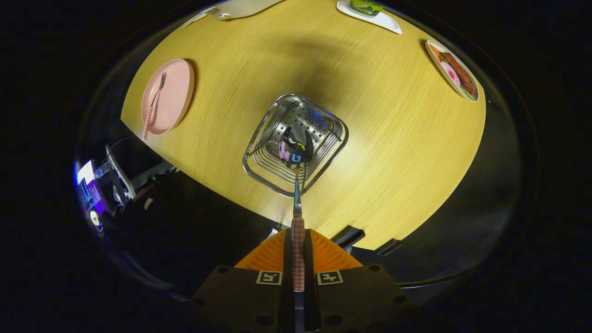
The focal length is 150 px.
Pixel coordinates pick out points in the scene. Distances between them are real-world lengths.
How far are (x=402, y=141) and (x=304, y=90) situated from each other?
0.18 m

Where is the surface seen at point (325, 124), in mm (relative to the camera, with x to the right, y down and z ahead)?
(38, -82, 212)

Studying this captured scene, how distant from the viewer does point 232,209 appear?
32.7cm

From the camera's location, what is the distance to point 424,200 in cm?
25.5

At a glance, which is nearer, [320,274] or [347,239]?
[320,274]

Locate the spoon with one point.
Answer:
[296,185]

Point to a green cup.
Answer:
(370, 11)

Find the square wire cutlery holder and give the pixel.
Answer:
[259, 139]

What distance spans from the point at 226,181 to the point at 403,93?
37.8cm

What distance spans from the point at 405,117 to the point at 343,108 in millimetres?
107

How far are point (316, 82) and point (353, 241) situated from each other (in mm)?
371

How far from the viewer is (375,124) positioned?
7.91 inches

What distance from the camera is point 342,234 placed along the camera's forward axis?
309mm

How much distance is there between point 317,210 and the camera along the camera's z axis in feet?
0.97

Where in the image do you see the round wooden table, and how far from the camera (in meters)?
(393, 139), 0.207 meters

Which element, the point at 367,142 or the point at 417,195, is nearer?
the point at 367,142

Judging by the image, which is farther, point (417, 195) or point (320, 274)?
point (417, 195)

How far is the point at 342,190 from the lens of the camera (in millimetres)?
265

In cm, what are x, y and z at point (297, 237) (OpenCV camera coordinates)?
(-0.2, 6.4, 11.9)

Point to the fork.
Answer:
(154, 103)

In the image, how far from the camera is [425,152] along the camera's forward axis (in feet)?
0.68

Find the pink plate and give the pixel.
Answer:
(175,94)

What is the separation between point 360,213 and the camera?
288mm
